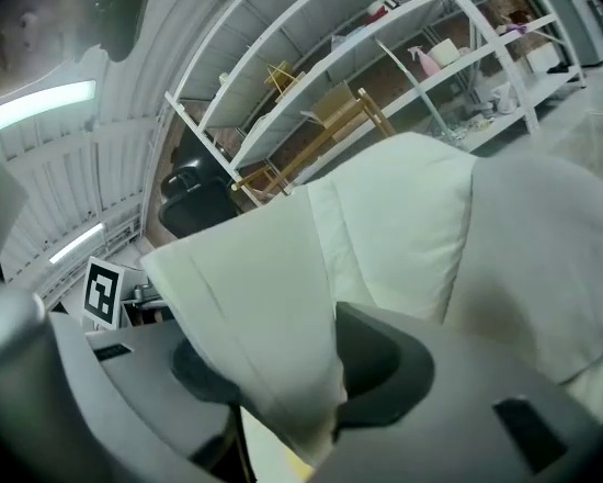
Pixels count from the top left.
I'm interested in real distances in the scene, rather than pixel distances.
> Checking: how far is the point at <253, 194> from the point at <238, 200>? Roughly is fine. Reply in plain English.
1.43 m
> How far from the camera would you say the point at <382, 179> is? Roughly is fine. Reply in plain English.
0.22 m, roughly.
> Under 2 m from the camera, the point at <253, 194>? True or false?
True.
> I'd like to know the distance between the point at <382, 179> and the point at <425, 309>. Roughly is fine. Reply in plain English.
About 0.20 m.
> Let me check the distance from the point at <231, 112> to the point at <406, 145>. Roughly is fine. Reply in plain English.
Just about 1.48 m.
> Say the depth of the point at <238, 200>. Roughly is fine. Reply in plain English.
2.05 m, roughly.
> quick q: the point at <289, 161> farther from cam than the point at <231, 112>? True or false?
True.
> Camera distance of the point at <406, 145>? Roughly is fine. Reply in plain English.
That's 0.18 m.
